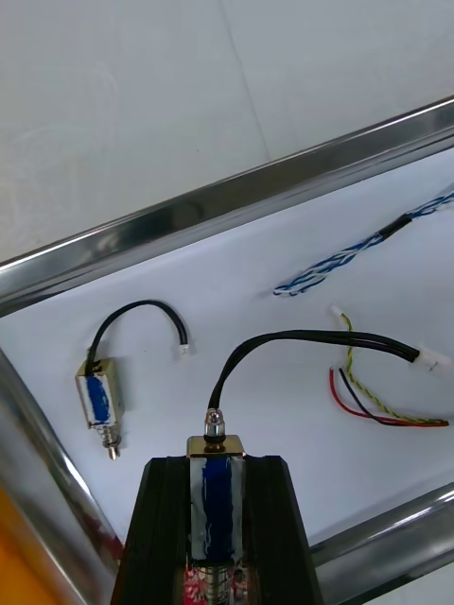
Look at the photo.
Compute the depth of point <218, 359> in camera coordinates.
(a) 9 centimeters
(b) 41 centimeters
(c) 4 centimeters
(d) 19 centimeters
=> d
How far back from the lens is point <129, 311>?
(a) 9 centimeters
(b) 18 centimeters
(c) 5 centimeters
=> b
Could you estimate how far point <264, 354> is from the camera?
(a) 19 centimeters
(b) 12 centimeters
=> a
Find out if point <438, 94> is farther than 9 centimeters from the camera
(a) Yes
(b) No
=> a
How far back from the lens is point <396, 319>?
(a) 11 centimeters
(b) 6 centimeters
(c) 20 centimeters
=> c
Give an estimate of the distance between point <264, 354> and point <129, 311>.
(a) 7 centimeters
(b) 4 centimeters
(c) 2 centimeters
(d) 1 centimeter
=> a
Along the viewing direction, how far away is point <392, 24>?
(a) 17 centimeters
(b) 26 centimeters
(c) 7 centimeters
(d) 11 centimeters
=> a
